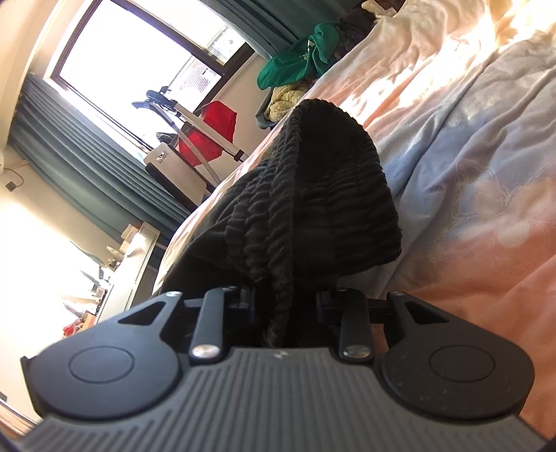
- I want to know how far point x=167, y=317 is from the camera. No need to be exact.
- It's 3 inches away.
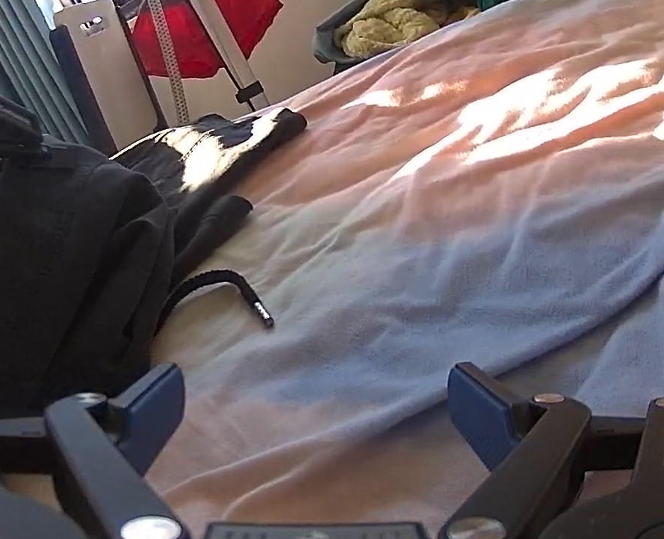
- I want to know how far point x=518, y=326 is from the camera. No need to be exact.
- It's 8 inches away.
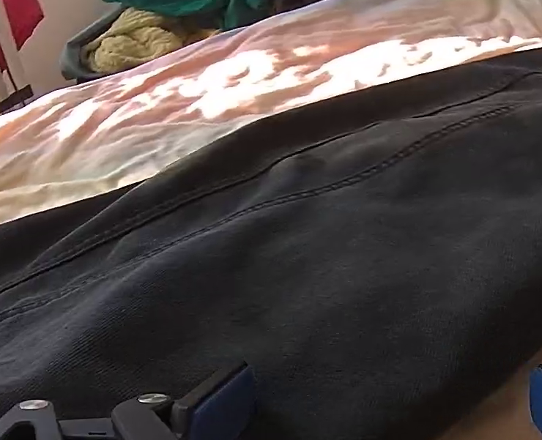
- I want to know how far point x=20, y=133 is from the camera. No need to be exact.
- It's 20 inches away.
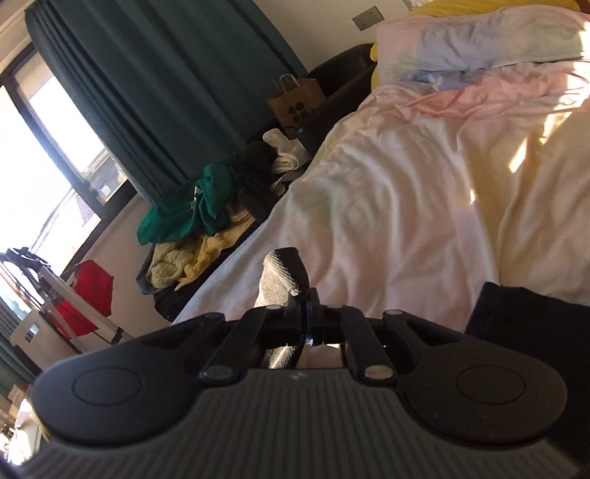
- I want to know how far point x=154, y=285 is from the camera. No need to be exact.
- It's 44 inches away.
